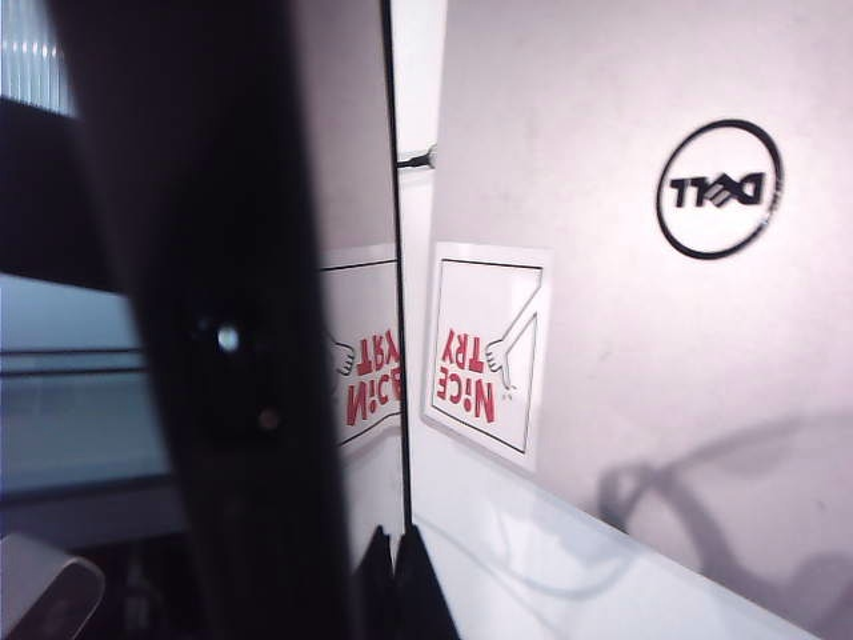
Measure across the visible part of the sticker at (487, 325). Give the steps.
Real size ≈ 9.0 cm
Edge pixels: (479, 443), (494, 246)
Size in pixels = √((494 - 479)² + (443 - 246)²) = 198 px
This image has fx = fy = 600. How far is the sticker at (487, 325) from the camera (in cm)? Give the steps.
Distance from the camera = focal length · real size / size in pixels = 600 · 9.0 / 198 = 27.3 cm
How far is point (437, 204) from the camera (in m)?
0.31
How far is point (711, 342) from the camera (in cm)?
17.7
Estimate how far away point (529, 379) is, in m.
0.25
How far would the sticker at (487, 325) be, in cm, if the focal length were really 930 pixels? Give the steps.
Distance from the camera = focal length · real size / size in pixels = 930 · 9.0 / 198 = 42.3 cm
